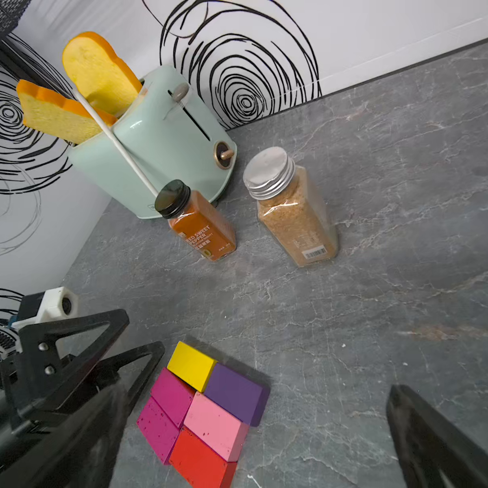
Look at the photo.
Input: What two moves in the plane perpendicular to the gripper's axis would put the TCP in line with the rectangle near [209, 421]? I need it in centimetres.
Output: 4.4 left; 15.6 down
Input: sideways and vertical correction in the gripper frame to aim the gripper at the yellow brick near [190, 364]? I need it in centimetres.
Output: 7.2 left; 14.9 down
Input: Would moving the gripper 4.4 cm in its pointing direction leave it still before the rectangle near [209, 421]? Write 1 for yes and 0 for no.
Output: 1
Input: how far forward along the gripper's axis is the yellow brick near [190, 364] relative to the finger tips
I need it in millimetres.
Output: 142
